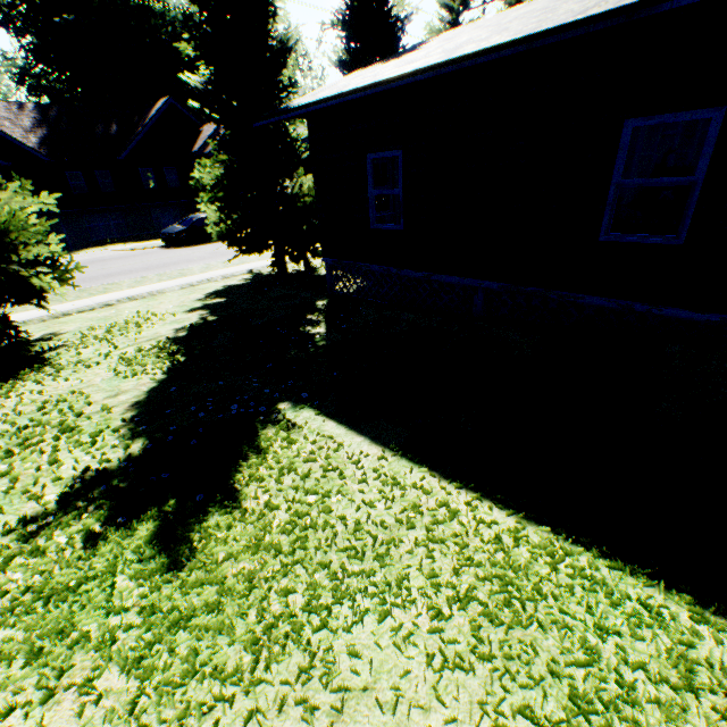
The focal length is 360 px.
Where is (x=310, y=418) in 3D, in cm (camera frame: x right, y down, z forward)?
(-77, 80, 530)

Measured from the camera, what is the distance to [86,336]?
9.02 metres

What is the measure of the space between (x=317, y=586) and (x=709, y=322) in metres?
6.10

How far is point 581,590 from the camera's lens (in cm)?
280

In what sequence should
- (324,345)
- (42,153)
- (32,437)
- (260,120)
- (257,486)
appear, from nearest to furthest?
(257,486)
(32,437)
(324,345)
(260,120)
(42,153)

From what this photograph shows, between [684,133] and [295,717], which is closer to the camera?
[295,717]

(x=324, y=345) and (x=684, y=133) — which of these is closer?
(x=324, y=345)

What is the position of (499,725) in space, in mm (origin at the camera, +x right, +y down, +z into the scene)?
(822, 2191, 2201)

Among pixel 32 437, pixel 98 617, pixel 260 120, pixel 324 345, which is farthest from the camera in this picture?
pixel 260 120

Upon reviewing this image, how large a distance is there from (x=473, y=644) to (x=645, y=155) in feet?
52.3

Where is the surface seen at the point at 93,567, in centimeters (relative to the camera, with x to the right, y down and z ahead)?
(-249, 189, 336)

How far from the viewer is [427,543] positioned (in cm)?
334

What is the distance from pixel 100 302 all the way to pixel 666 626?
1435 centimetres

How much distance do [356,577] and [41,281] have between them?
31.3ft

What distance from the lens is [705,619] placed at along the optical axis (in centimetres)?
251

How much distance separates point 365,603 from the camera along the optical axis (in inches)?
116

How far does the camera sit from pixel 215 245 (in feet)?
72.5

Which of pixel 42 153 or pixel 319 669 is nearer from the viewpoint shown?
pixel 319 669

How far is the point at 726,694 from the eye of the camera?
220cm

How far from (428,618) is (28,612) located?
10.8 ft

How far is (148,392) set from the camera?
6.33m

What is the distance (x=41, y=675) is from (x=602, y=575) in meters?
4.25

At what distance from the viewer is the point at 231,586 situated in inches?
122
